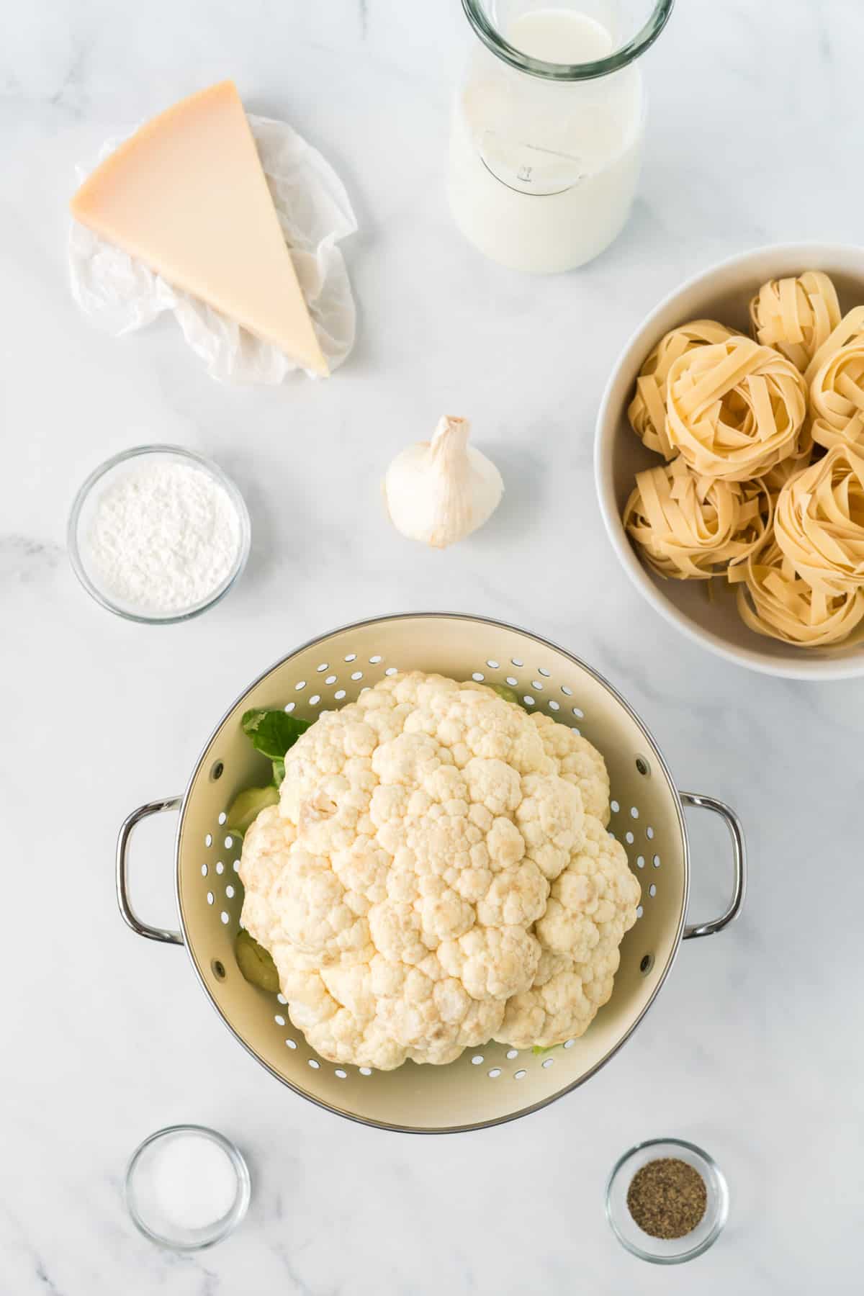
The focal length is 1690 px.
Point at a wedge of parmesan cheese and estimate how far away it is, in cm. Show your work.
Pixel: (204, 218)
Edge pixels: (142, 127), (320, 374)
Size in the image = sqrt((320 - 142)**2 + (374 - 127)**2) = 304 px
Actual size ~ 15.3 cm
Distance from the camera = focal length * actual size / size in the image = 1690 * 15.3 / 304 = 85.1 cm
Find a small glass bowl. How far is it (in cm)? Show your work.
Pixel: (86, 516)
Edge pixels: (68, 544), (248, 516)
Size in the image = sqrt((248 - 68)**2 + (544 - 516)**2) = 182 px
Actual size ~ 9.1 cm
Distance from the camera = focal length * actual size / size in the image = 1690 * 9.1 / 182 = 84.5 cm
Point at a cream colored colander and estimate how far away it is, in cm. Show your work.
Pixel: (489, 1064)
Edge pixels: (132, 924), (734, 816)
Size in the image = sqrt((734 - 132)**2 + (924 - 816)**2) = 612 px
Actual size ~ 28.4 cm
Distance from the camera = focal length * actual size / size in the image = 1690 * 28.4 / 612 = 78.4 cm
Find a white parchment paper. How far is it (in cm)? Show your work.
Pixel: (201, 323)
Edge pixels: (90, 317), (356, 227)
Size in the image = sqrt((356 - 90)**2 + (317 - 227)**2) = 281 px
Actual size ~ 14.3 cm
Distance from the camera = focal length * actual size / size in the image = 1690 * 14.3 / 281 = 86.0 cm
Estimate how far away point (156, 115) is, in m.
0.858
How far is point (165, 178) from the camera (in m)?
0.846
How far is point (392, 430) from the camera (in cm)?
86.2
